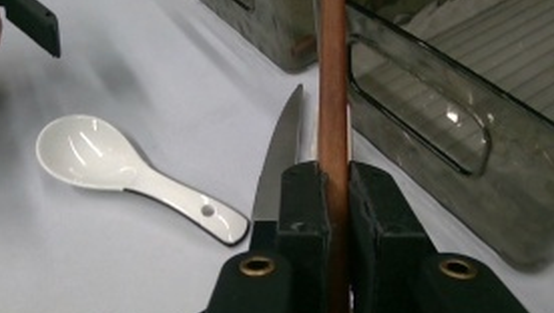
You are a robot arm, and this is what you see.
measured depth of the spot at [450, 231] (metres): 0.191
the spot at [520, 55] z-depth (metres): 0.264
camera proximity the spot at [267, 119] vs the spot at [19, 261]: spot at [19, 261]
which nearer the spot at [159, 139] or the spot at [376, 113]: spot at [376, 113]
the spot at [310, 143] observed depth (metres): 0.237
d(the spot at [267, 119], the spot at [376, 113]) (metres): 0.073
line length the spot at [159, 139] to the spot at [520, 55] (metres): 0.226
